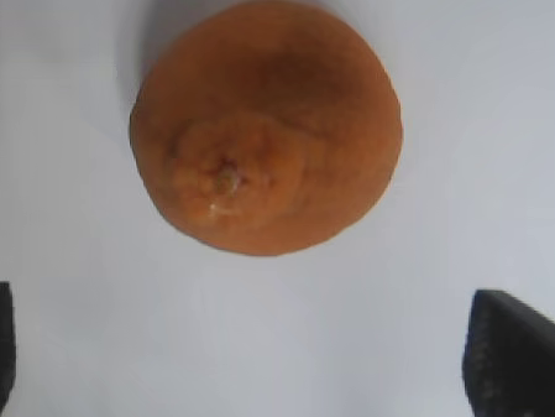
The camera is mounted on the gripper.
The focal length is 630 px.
> Of the spot at (64, 396) and the spot at (162, 107), which has the smaller depth?
spot at (162, 107)
> Tell me the distance from the camera to the spot at (207, 92). [inches] Roughly is fine. Number only.
7
> The spot at (198, 282): how much farther than the spot at (530, 369) (inches)? Roughly is fine. Number only.
6
> Estimate the true distance between the spot at (162, 107) and the spot at (198, 282). [inches] Roughly is fine. Number only.
4
